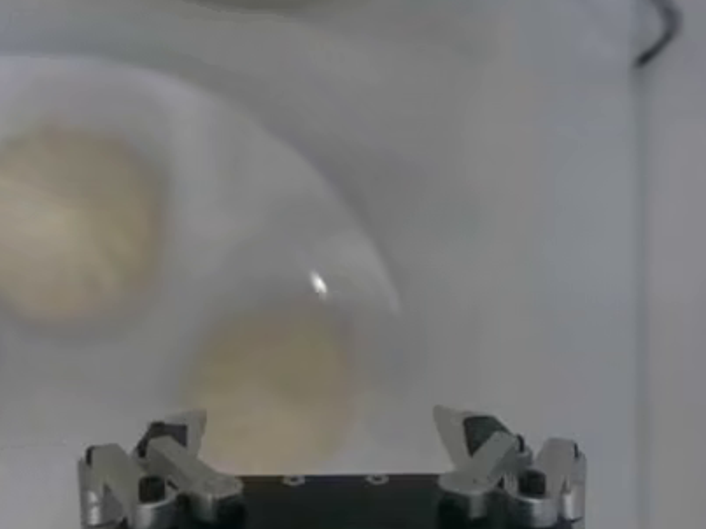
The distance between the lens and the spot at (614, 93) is 471 millimetres.
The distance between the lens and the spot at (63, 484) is 247 millimetres.
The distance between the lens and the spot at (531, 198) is 446 millimetres.
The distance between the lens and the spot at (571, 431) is 431 millimetres.
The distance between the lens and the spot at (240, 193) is 316 millimetres.
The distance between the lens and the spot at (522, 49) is 467 millimetres.
